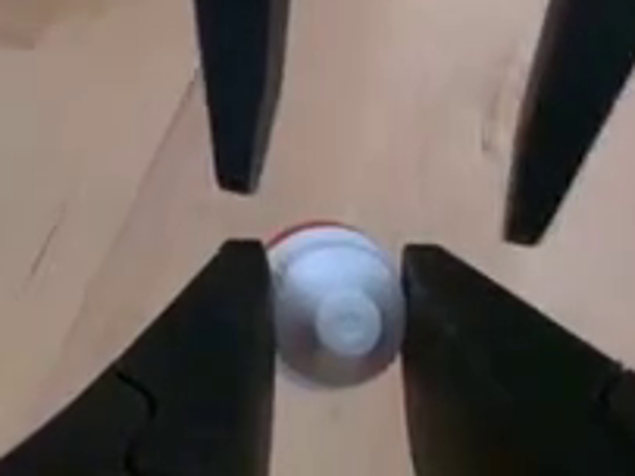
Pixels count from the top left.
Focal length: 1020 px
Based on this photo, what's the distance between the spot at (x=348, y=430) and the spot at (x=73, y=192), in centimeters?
About 8.9 centimeters, straight-line.
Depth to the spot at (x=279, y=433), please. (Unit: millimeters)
Close to 223 millimeters.
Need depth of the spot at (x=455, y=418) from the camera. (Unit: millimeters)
Around 84 millimeters.
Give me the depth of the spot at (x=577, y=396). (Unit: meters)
0.073 meters or so.
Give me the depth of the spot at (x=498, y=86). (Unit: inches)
10.8 inches.
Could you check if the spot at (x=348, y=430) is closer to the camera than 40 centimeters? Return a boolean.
True
